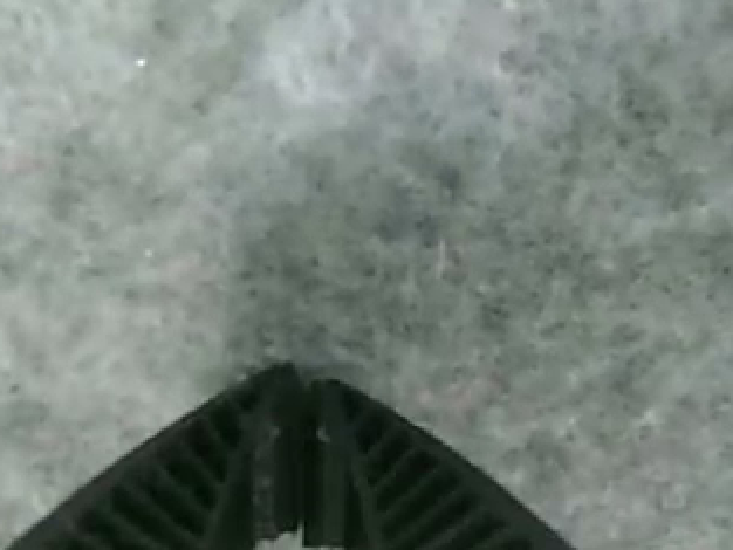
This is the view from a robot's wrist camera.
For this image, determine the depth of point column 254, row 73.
4.3 inches.
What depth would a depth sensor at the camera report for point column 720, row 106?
4.4 inches.
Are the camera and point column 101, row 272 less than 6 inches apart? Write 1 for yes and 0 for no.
1
